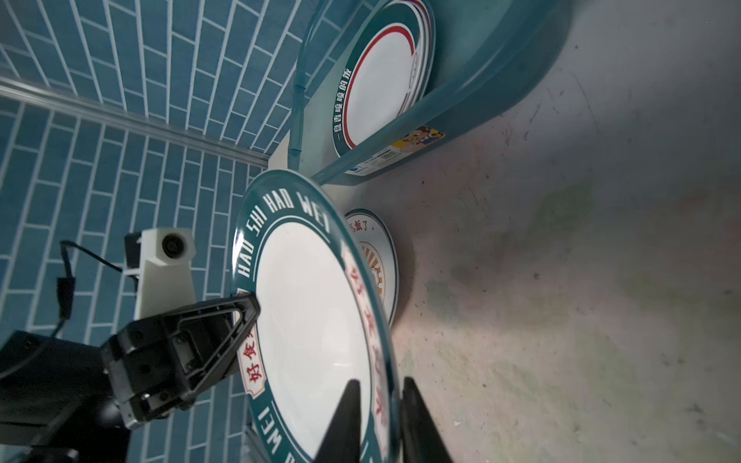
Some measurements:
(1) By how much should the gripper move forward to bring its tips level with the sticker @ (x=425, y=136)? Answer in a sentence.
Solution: The remaining forward travel before the fingers are even with the sticker @ (x=425, y=136) is 19 centimeters.
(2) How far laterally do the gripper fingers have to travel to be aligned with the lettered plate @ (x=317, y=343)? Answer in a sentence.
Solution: The lateral move that lines the hand up with the lettered plate @ (x=317, y=343) is 3 centimeters left.
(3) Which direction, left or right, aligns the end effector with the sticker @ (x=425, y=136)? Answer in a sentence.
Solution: In this image, the sticker @ (x=425, y=136) sits on the gripper's right.
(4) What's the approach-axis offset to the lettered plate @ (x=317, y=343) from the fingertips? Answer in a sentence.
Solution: The axial distance from the jaws to the lettered plate @ (x=317, y=343) is 5 centimeters.
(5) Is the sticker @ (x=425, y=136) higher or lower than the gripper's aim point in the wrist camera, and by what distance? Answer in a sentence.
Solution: To bring the jaws onto the sticker @ (x=425, y=136) vertically in the wrist view, the gripper should travel 6 centimeters up.
